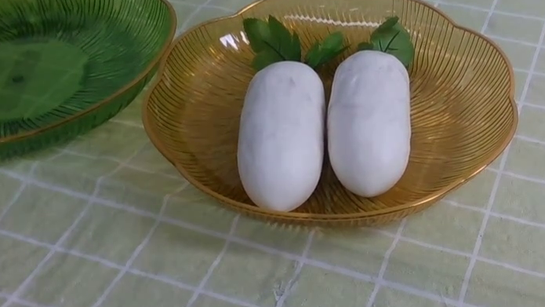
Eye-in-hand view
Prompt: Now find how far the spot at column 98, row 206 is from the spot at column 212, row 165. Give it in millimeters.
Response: Best guess: 76 mm.

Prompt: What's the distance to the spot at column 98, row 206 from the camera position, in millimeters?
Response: It's about 470 mm away.

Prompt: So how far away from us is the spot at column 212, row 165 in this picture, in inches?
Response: 18.8 in.

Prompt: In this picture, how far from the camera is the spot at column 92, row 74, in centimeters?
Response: 58.2 cm, roughly.

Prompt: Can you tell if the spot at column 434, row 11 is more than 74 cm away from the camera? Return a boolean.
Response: False

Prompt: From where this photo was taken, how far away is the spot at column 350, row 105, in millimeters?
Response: Maybe 450 mm.

